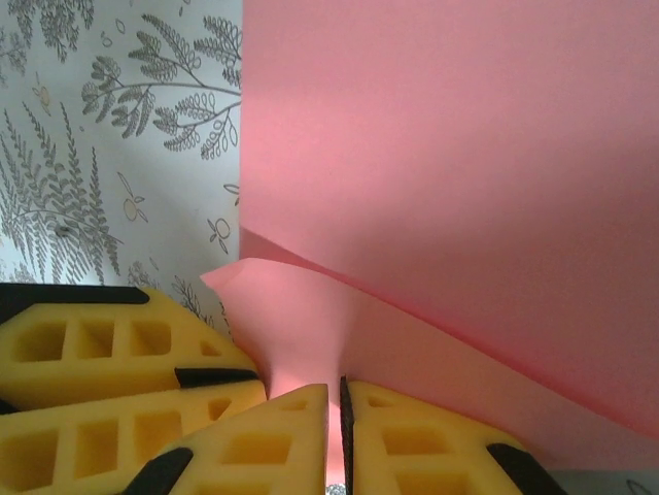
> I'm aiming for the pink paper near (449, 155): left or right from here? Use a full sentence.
Horizontally, the pink paper near (449, 155) is offset from the gripper to the right.
